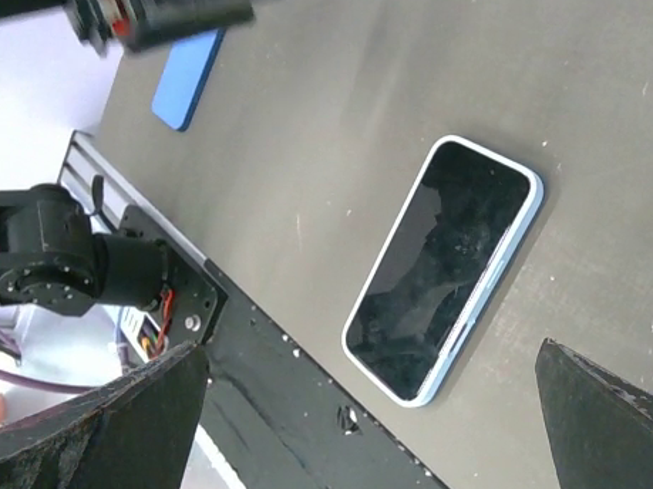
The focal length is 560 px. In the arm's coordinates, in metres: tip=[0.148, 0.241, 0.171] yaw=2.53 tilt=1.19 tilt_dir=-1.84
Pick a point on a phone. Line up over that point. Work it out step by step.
Phone: at (468, 211)
Going straight down, the gripper lands at: (583, 369)
Gap right in the picture ≈ -0.053 m
Gap up in the picture ≈ 0.088 m
Picture right, in the arm's axes = (cos(yaw), sin(yaw)) = (cos(2.53), sin(2.53)) = (-0.819, 0.574)
Picture up, in the arm's axes = (-sin(yaw), cos(yaw)) = (-0.574, -0.819)
Move = gap right × picture right + gap up × picture up = -0.053 × (-0.819, 0.574) + 0.088 × (-0.574, -0.819) = (-0.007, -0.102) m
Goal = tip + move = (0.148, 0.241) + (-0.007, -0.102) = (0.141, 0.139) m
Distance to move = √((-0.007)² + (-0.102)²) = 0.102 m
Already lined up (within 0.02 m)? 0.102 ≥ 0.02, so no
